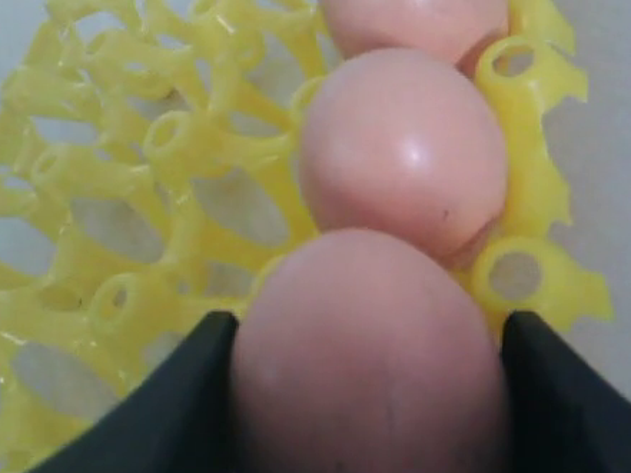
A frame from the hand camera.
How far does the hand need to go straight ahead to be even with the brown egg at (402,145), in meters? Roughly 0.02 meters.
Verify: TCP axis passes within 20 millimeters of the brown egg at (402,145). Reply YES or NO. NO.
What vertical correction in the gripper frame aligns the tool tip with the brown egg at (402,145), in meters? 0.03 meters up.
